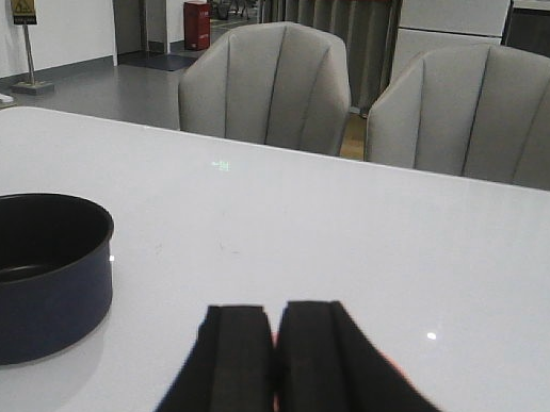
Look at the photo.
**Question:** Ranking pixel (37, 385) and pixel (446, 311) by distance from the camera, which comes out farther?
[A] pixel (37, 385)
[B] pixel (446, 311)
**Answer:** [B] pixel (446, 311)

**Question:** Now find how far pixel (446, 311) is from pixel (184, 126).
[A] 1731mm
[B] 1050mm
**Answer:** [B] 1050mm

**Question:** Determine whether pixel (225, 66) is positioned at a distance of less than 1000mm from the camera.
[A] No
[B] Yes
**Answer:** [A] No

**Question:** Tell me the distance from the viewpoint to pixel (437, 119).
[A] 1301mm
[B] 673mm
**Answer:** [A] 1301mm

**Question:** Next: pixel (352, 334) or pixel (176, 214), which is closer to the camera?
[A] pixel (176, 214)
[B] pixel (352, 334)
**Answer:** [B] pixel (352, 334)

